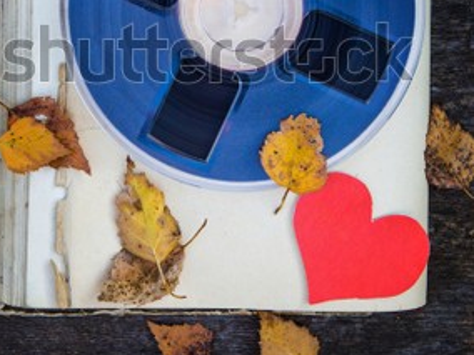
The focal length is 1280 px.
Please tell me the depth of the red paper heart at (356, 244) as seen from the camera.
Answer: about 64.7 centimetres
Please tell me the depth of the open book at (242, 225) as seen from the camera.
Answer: about 64.8 centimetres
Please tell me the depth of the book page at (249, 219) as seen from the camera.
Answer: about 64.8 centimetres
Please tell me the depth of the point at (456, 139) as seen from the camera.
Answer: about 65.4 centimetres
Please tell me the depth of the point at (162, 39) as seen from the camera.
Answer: about 64.1 centimetres
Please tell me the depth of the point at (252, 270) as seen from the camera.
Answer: about 65.0 centimetres
